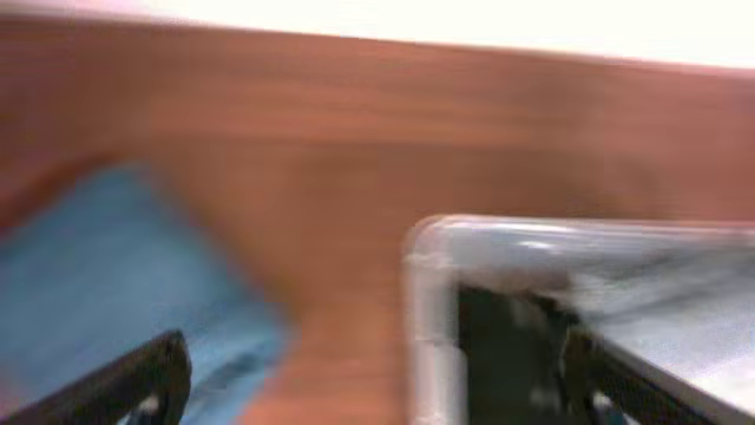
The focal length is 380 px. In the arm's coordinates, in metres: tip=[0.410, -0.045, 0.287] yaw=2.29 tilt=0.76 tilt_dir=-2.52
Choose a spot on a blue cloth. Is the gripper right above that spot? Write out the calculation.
Blue cloth: pixel (116, 276)
Going straight down, the gripper lands at: (349, 336)
Gap right in the image ≈ -0.204 m
Gap up in the image ≈ 0.047 m
Image right, in the arm's axes = (cos(yaw), sin(yaw)) = (cos(2.29), sin(2.29)) = (-0.659, 0.752)
Image up, in the arm's axes = (-sin(yaw), cos(yaw)) = (-0.752, -0.659)
Move = gap right * image right + gap up * image up = -0.204 * (-0.659, 0.752) + 0.047 * (-0.752, -0.659) = (0.099, -0.184) m
New position = tip + move = (0.410, -0.045) + (0.099, -0.184) = (0.509, -0.229) m
Length of the move = sqrt(0.099^2 + (-0.184)^2) = 0.209 m
Lined up (within 0.02 m)? 0.209 >= 0.02, so no
